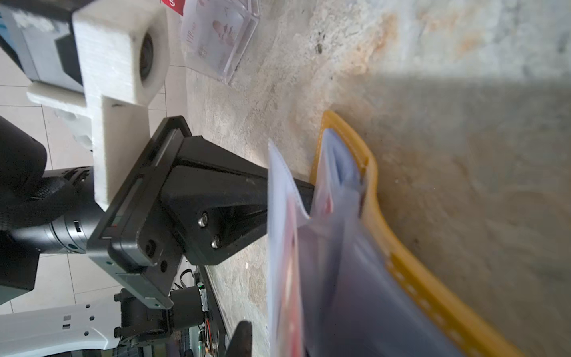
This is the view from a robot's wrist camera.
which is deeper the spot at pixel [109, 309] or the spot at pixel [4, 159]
the spot at pixel [109, 309]
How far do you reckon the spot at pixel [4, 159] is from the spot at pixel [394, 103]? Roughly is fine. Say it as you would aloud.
one hundred ninety millimetres
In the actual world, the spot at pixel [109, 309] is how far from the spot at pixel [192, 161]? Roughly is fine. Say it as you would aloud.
three hundred sixty-six millimetres
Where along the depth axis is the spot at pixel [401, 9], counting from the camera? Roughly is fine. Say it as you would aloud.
one hundred six millimetres
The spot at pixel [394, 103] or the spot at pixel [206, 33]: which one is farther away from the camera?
the spot at pixel [206, 33]
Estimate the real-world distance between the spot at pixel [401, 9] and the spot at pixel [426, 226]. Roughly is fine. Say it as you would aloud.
seventy-six millimetres
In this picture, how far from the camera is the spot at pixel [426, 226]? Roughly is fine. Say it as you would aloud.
one hundred two millimetres
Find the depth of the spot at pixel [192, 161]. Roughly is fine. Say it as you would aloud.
one hundred forty-four millimetres
